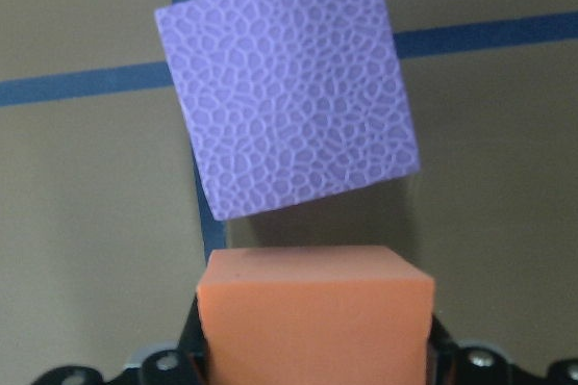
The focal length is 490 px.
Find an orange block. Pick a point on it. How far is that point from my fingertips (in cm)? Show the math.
Where the fingertips would meet: at (308, 314), depth ≈ 15.9 cm
Orange block: at (317, 332), depth ≈ 12.2 cm
Forward = object depth - fingertip depth = 12.2 - 15.9 = -3.7 cm
Right of the fingertips ≈ 0.0 cm
Down from the fingertips ≈ -0.4 cm
Straight-line distance = sqrt(forward^2 + right^2 + down^2) = sqrt((-3.7)^2 + 0.0^2 + (-0.4)^2) = 3.7 cm
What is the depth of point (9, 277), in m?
0.211
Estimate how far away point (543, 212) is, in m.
0.195
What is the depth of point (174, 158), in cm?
19.9
